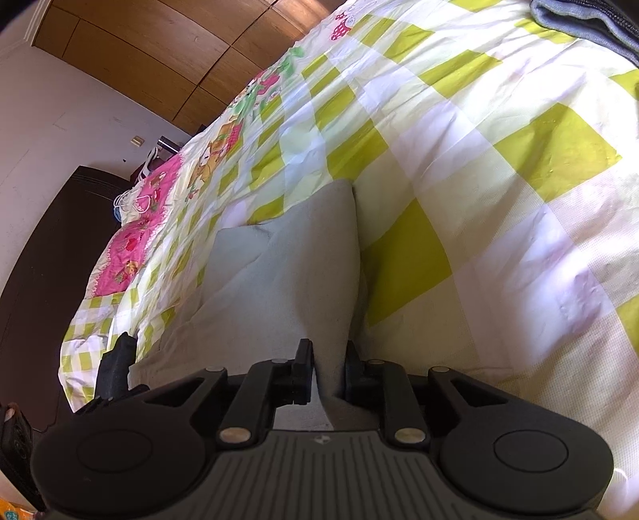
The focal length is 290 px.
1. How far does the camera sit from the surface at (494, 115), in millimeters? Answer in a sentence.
It's about 135 millimeters away.
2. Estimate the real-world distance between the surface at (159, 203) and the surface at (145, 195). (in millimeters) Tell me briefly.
About 274 millimeters apart.
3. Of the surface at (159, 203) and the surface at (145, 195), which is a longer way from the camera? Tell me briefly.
The surface at (145, 195), by depth.
